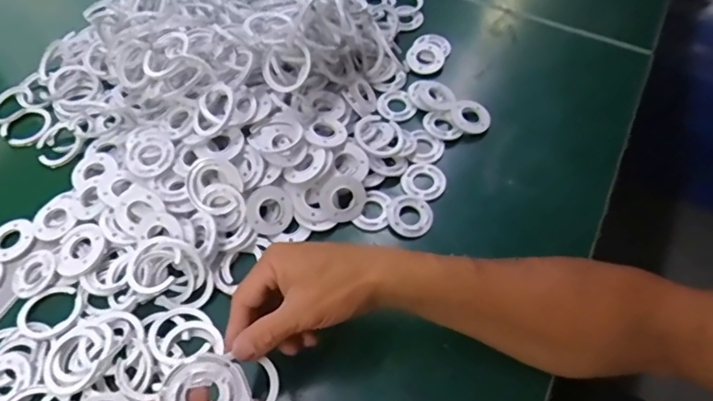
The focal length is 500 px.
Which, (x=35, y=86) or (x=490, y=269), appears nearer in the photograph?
(x=490, y=269)

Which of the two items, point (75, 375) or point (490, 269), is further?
point (75, 375)

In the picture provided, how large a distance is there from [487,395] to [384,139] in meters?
0.26

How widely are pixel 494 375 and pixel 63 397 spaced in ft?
1.11

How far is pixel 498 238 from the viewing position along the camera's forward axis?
1.573 feet

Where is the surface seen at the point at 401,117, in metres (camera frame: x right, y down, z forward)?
(0.052, -0.092, 0.558)

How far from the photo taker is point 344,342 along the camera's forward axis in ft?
1.43

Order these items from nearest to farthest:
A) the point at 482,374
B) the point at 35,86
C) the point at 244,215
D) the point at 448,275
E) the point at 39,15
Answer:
the point at 448,275 → the point at 482,374 → the point at 244,215 → the point at 35,86 → the point at 39,15

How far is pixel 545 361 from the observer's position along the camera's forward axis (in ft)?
1.23

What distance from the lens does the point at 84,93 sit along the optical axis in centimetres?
58.9

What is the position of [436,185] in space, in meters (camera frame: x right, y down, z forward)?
(0.082, -0.015, 0.502)

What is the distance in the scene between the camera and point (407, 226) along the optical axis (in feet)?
1.55

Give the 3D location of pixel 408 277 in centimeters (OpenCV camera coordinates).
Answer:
(3.8, 5.5, 35.6)

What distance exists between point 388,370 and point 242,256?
170mm

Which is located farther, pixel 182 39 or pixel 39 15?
pixel 39 15

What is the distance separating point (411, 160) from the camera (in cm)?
52.3

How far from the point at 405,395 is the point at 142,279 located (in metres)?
0.24

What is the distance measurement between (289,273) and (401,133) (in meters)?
0.23

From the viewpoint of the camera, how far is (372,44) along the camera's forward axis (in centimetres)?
58.3

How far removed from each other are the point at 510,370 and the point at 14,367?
0.40 metres

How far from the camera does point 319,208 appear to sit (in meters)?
0.47

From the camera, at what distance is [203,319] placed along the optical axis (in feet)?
1.43

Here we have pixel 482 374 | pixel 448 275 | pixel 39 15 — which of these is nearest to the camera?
pixel 448 275
